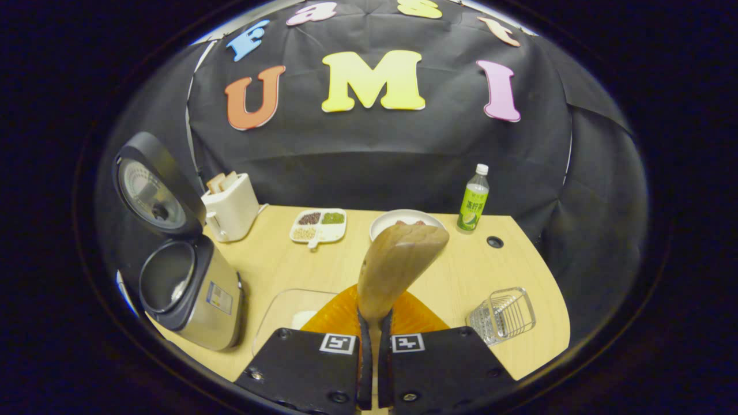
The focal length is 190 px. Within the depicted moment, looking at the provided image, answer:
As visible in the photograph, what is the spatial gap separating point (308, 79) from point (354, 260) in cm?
69.2

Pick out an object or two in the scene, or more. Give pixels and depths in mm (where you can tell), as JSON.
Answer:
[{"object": "white toaster", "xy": [230, 204], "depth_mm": 402}, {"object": "wooden table", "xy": [277, 259], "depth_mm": 411}, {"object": "green bottle", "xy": [473, 199], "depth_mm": 422}, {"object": "cooker", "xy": [193, 294]}, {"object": "wire chopstick holder", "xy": [503, 316]}, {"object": "clear rice container", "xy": [288, 314]}]

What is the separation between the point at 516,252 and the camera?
377 millimetres

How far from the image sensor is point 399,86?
48.5cm

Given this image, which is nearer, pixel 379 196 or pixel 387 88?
pixel 387 88

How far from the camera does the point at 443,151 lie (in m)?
0.584

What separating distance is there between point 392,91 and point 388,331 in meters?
0.678

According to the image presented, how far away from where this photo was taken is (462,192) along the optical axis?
65.4 centimetres

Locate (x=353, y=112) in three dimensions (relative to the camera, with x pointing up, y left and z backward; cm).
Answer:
(37.8, 5.5, -54.4)

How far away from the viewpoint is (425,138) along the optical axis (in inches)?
22.39

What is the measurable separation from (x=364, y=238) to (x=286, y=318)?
29.9 cm

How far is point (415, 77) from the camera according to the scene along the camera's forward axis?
1.508 ft

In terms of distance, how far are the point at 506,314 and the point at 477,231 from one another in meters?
0.302

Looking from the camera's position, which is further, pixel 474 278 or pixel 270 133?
pixel 270 133

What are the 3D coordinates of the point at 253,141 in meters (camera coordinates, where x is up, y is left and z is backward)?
(0.314, 0.462, -0.583)

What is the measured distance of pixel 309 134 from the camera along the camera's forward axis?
584 mm

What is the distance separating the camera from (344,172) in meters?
0.653

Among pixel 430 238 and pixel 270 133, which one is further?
pixel 270 133
